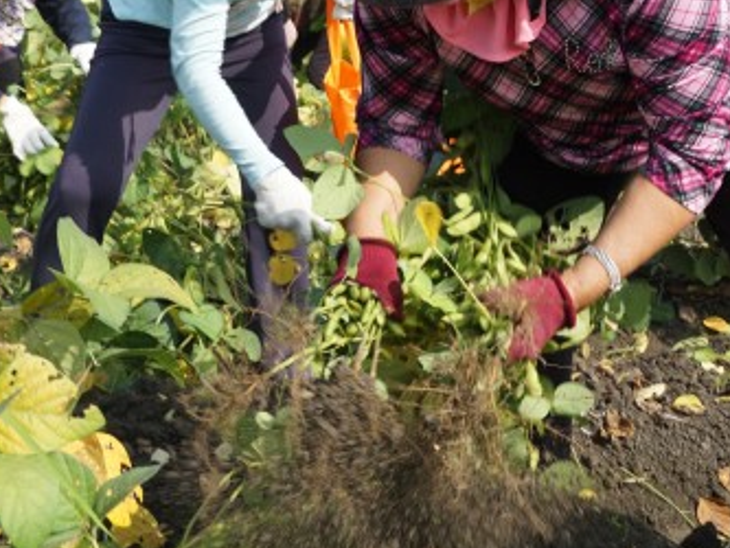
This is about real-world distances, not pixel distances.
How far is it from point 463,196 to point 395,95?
207 mm

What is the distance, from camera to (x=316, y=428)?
6.41 feet

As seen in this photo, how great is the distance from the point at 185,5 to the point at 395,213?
39.4 inches

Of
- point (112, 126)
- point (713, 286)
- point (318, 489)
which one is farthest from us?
point (713, 286)

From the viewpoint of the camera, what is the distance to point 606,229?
202cm

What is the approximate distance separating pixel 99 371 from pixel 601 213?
0.91 m

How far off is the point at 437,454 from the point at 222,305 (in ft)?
3.41

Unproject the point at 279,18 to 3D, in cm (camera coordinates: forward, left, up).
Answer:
(353, 22, 67)

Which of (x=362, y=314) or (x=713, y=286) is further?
(x=713, y=286)

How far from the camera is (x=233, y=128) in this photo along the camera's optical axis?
9.74ft

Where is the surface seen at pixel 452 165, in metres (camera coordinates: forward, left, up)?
(2.41, -0.16, 0.19)

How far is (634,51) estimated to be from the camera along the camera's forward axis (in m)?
1.94

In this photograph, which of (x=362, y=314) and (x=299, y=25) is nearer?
(x=362, y=314)

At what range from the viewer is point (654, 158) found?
1983mm

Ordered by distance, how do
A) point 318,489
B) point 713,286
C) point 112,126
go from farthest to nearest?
point 713,286, point 112,126, point 318,489

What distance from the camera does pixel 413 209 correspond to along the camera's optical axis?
2154 millimetres

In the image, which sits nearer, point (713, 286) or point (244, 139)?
point (244, 139)

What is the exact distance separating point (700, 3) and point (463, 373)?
627mm

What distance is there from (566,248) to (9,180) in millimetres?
3095

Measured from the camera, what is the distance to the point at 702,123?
6.39 ft

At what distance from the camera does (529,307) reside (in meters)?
1.99

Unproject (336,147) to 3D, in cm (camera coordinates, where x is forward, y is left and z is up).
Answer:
(228, 5, 21)

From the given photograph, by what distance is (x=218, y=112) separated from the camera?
2.96m
